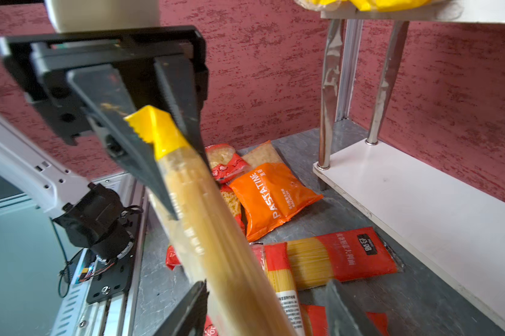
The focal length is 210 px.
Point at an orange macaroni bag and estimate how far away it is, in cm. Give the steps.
Pixel: (273, 196)
Opposite edges: (255, 168), (287, 221)
Span in the image = sqrt((287 - 255)**2 + (221 - 168)**2) = 62 px
Actual span ~ 14.1 cm
Depth = focal length * actual span / span in the image = 210 * 14.1 / 62 = 47.8 cm
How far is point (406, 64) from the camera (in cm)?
53.8
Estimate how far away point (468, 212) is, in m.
0.349
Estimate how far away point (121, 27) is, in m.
0.127
